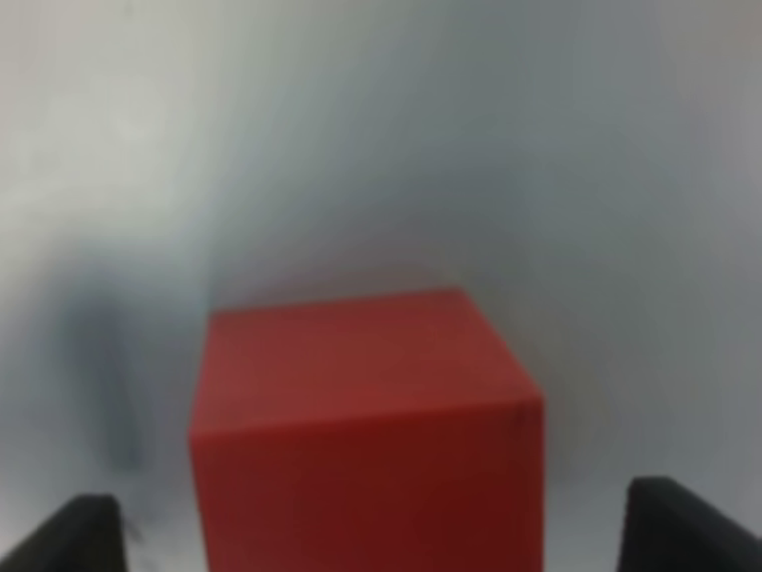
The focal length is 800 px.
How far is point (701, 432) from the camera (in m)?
0.129
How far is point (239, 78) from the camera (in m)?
0.106
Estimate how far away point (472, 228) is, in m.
0.114
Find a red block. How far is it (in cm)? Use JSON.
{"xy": [367, 432], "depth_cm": 8.7}
